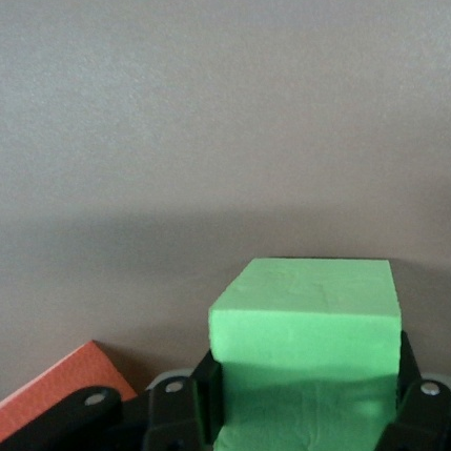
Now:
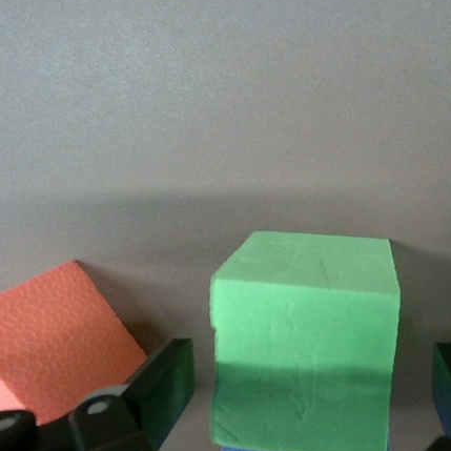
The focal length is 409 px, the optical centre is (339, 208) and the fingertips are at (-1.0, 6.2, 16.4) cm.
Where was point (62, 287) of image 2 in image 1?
[83, 371]
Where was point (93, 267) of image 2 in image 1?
[109, 346]
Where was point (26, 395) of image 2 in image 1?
out of view
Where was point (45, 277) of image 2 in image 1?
[66, 363]
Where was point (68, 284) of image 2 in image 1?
[88, 367]
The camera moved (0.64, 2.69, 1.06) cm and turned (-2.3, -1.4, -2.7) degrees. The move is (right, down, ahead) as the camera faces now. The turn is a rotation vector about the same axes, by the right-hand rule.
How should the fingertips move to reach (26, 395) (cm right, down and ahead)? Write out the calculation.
In image 1: out of view, so can't triangulate
Depth by eye: about 14.3 cm
Right of the camera: about -11.1 cm
Down from the camera: about 6.6 cm
Offset = (right, down, depth) - fingertips = (-11.1, 6.6, 14.3) - (-1.0, 6.2, 16.4) = (-10.1, 0.4, -2.1) cm
Would closing now pinch that exact spot? no
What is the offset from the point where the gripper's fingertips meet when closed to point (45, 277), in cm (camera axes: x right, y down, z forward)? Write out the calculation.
In image 1: (66, 363)
Lens distortion: small
With the camera's turn undone = (66, 363) rotated by (2.3, 1.4, 2.7) degrees = (77, 330)
Parallax in y = 330 - 277 = 53 px
Pixels from centre = 330 - 208 = 122 px
Depth = (focal length * move down - pixels from centre * move ahead) / parallax = (409 * 2.69 - 122 * 1.06) / 53 = (1100.21 - 129.32) / 53 = 970.89 / 53 = 18.3 cm
Right of the camera = (x - centre x) * depth / focal length = (45 - 339) * 18.3 / 409 = -13.2 cm
Down from the camera = (y - centre y) * depth / focal length = (277 - 208) * 18.3 / 409 = 3.1 cm
Offset = (right, down, depth) - fingertips = (-13.2, 3.1, 18.3) - (-1.0, 6.2, 16.4) = (-12.2, -3.1, 1.9) cm
Would closing now pinch that exact spot? no
